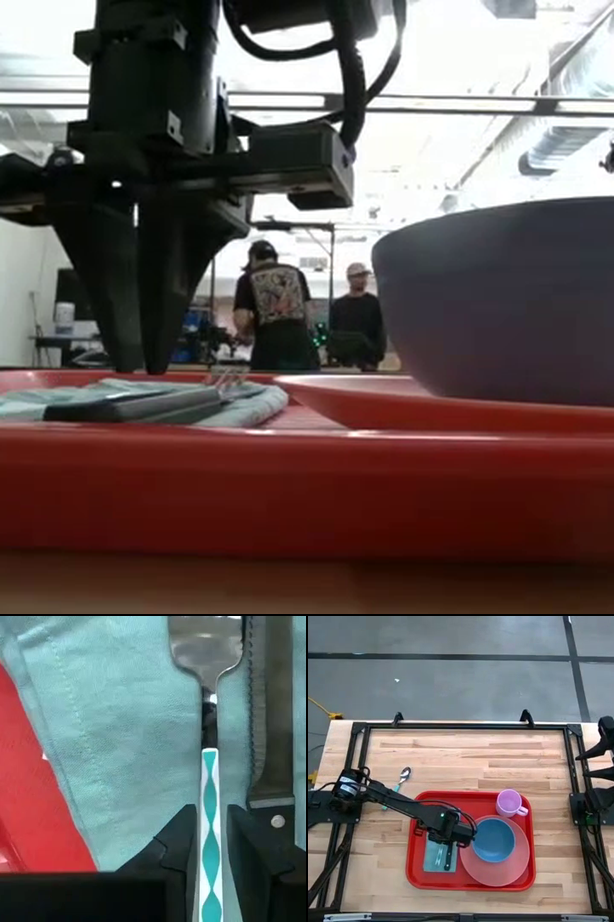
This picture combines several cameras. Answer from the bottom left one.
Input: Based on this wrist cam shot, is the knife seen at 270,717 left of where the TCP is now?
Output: nope
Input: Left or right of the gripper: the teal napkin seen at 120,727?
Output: left
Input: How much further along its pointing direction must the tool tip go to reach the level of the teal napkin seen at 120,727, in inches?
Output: roughly 0.5in
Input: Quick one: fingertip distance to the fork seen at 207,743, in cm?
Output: roughly 3.1cm
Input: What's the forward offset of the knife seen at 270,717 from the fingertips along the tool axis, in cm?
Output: roughly 1.6cm
